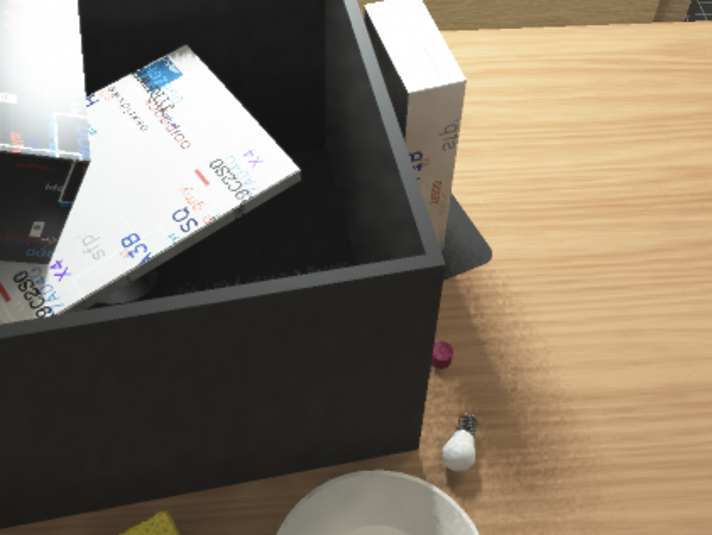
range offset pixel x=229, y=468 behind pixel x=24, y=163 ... 5.5 inches
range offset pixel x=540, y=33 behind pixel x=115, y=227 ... 13.6 inches
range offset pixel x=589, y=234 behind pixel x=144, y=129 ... 6.2 inches
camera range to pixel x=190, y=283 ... 32.6 inches
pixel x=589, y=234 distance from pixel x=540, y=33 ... 9.8 inches
